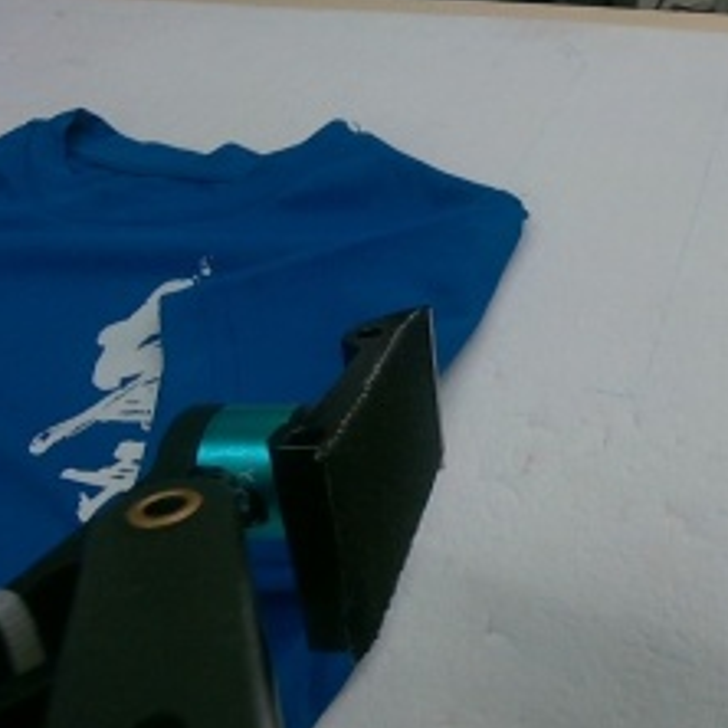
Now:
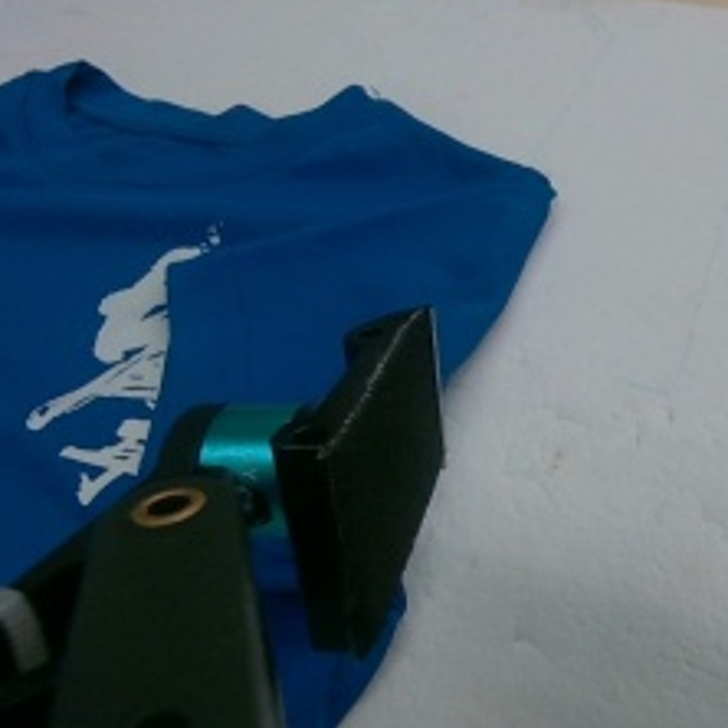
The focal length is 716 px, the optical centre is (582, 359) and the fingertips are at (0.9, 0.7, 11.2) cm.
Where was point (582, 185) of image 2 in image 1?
[555, 203]
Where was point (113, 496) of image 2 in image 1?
[110, 507]
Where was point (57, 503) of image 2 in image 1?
[56, 520]
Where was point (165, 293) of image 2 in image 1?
[159, 323]
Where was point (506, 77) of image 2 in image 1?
[482, 105]
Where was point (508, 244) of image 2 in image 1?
[482, 264]
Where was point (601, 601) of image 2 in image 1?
[569, 594]
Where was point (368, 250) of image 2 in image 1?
[350, 275]
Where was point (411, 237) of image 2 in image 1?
[390, 261]
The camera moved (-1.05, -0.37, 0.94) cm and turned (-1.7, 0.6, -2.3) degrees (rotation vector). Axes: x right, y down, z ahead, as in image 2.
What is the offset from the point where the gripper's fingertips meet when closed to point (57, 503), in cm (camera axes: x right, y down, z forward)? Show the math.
Match in image 1: (56, 520)
Lens distortion: small
Without the rotation = (56, 520) rotated by (1.7, -0.6, 2.3) degrees = (42, 478)
Shift in y = 478 - 503 = -25 px
Pixels from centre = 478 - 359 = 119 px
Depth = (focal length * move down - pixels from centre * move ahead) / shift = (716 * (-0.37) - 119 * 0.94) / (-25) = (-264.92 - 111.86) / (-25) = -376.78 / (-25) = 15.1 cm
Right of the camera = (x - centre x) * depth / focal length = (57 - 582) * 15.1 / 716 = -11.1 cm
Down from the camera = (y - centre y) * depth / focal length = (503 - 359) * 15.1 / 716 = 3.0 cm
From the fingertips = (right, down, depth) - fingertips = (-11.1, 3.0, 15.1) - (0.9, 0.7, 11.2) = (-12.0, 2.3, 3.9) cm
Between the fingers? no
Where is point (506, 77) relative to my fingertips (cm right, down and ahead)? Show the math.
Match in image 1: (482, 105)
Lens distortion: small
Without the rotation = (482, 105) rotated by (1.7, -0.6, 2.3) degrees = (484, 76)
Shift in x = 484 - 506 = -22 px
Pixels from centre = 484 - 582 = -98 px
Depth = (focal length * move right - pixels from centre * move ahead) / shift = (716 * (-1.05) - (-98) * 0.94) / (-22) = (-751.8 - (-92.12)) / (-22) = -659.68 / (-22) = 30.0 cm
Right of the camera = (x - centre x) * depth / focal length = (506 - 582) * 30.0 / 716 = -3.2 cm
Down from the camera = (y - centre y) * depth / focal length = (77 - 359) * 30.0 / 716 = -11.8 cm
From the fingertips = (right, down, depth) - fingertips = (-3.2, -11.8, 30.0) - (0.9, 0.7, 11.2) = (-4.1, -12.5, 18.8) cm
Between the fingers? no
